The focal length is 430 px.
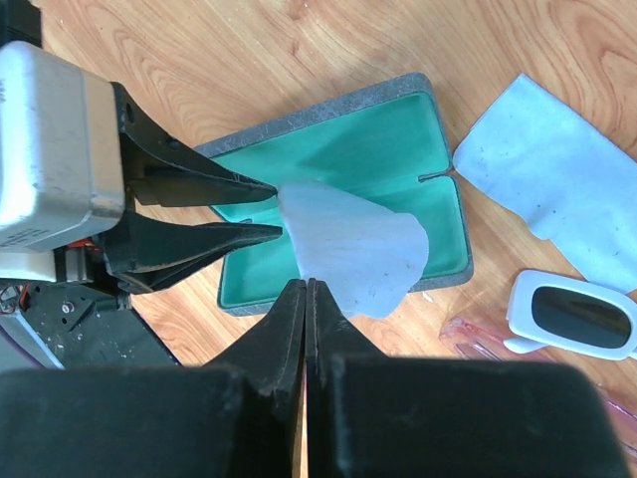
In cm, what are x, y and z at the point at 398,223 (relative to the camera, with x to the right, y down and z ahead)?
(3.7, -0.7, 19.7)

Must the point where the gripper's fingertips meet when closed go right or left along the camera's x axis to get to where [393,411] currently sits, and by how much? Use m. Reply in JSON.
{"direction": "right", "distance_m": 0.016}

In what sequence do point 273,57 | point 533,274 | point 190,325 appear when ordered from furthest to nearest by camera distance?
point 190,325
point 273,57
point 533,274

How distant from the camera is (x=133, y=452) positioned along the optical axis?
3.0 cm

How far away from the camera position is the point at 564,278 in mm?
257

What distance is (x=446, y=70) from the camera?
0.829 ft

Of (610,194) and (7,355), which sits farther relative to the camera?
(7,355)

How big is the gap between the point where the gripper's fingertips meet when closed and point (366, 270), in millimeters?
39

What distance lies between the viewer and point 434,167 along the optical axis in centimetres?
25.6

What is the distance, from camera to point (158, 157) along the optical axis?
0.180m

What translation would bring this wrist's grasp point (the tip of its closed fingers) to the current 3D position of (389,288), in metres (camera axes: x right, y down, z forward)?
(0.040, 0.003, 0.028)

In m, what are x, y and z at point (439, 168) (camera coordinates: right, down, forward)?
(0.071, -0.042, 0.255)

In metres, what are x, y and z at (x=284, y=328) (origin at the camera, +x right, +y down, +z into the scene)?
(-0.008, 0.020, 0.096)

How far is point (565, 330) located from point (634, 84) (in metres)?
0.135

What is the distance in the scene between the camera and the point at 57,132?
9.2cm

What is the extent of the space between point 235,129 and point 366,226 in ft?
0.516

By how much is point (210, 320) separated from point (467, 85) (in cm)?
25.9

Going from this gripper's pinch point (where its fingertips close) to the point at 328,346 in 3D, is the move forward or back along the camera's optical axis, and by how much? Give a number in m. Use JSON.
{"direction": "back", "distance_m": 0.063}

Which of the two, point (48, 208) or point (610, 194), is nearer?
point (48, 208)

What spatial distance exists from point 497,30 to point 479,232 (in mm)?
116

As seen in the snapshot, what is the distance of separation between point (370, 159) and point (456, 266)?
80mm

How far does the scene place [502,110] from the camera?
0.809 ft

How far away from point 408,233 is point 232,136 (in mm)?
124

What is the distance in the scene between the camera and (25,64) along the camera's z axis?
89mm

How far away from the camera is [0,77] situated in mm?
89

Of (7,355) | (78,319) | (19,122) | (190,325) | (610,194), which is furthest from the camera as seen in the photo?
(7,355)

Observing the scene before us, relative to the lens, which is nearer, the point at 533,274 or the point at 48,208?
the point at 48,208
